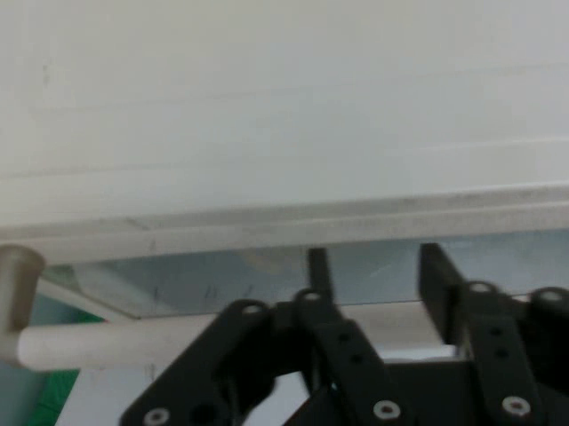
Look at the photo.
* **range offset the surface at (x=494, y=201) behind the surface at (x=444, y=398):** 11.4cm
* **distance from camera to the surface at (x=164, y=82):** 24.1cm
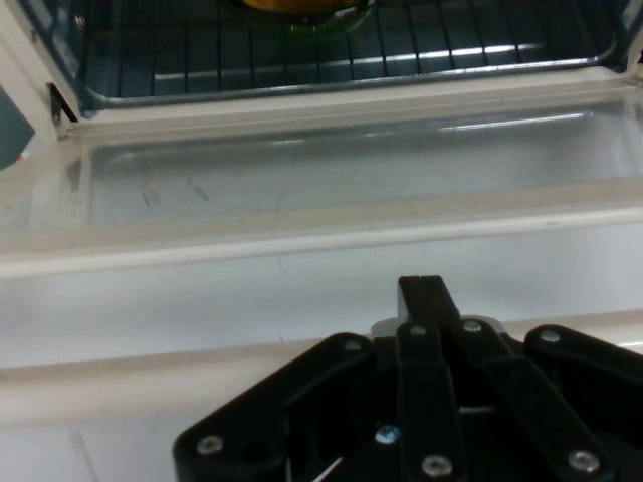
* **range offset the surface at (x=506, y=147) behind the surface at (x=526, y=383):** 31.1cm
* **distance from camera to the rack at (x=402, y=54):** 44.0cm
